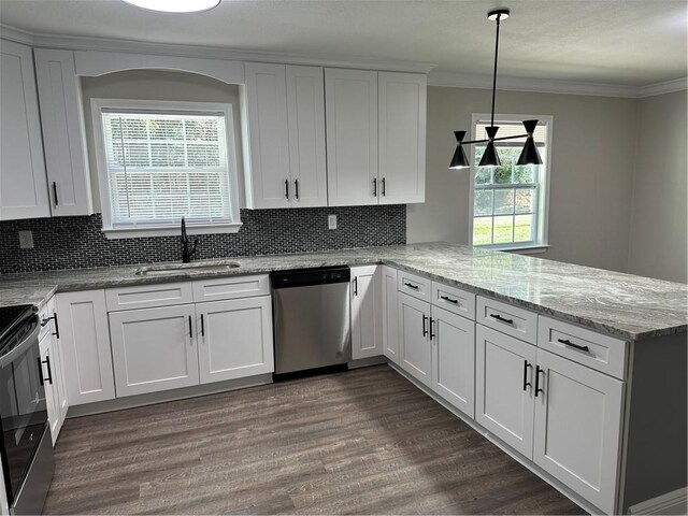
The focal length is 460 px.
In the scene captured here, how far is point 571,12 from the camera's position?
8.90 ft

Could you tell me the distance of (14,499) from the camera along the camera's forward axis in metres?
1.77

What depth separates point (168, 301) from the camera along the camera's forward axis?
305 centimetres

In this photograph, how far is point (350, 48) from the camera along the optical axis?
3340 mm

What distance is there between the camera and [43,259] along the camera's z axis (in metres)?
3.28

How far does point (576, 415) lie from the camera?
75.8 inches

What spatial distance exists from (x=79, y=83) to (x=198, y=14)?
1.10 m

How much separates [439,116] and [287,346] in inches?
98.6

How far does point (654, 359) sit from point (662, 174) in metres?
4.10

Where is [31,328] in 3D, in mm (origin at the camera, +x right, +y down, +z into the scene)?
(-1450, 327, 2148)

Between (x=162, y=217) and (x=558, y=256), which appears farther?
(x=558, y=256)

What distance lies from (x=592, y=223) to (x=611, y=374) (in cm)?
386

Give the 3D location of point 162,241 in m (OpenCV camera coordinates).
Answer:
(-1.39, -0.13, 3.55)

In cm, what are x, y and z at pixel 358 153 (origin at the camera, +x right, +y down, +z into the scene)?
(12, -85, 376)

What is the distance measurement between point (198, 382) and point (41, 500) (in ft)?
3.90

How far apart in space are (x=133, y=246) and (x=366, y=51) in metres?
2.26

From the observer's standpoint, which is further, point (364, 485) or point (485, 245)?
point (485, 245)

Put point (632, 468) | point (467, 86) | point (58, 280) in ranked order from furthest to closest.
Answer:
point (467, 86), point (58, 280), point (632, 468)

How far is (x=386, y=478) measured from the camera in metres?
2.29

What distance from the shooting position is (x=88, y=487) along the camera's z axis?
89.4 inches

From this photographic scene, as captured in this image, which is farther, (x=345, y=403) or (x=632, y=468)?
(x=345, y=403)

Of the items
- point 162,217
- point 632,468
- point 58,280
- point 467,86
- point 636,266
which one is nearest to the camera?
point 632,468

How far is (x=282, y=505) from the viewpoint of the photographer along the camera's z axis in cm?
211
